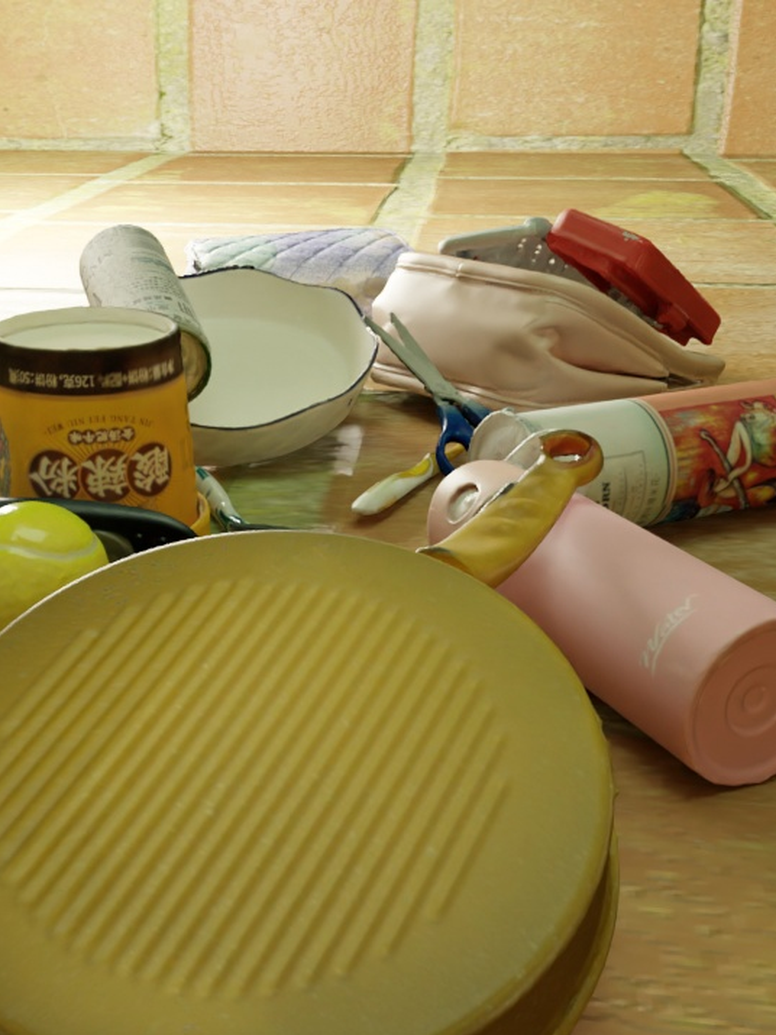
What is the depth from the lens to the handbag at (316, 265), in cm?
112.7
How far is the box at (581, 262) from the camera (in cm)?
95.0
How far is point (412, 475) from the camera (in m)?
0.762
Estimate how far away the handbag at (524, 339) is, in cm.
91.0
